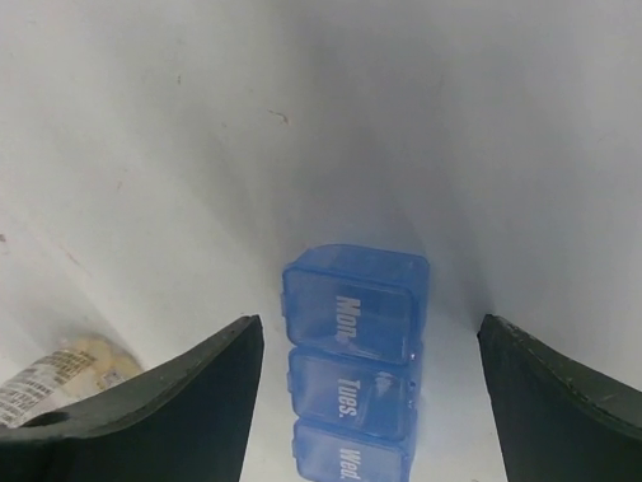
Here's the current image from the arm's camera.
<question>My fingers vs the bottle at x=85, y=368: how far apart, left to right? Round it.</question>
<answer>11 cm to the left</answer>
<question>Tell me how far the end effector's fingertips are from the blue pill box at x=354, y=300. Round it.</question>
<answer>2 cm</answer>
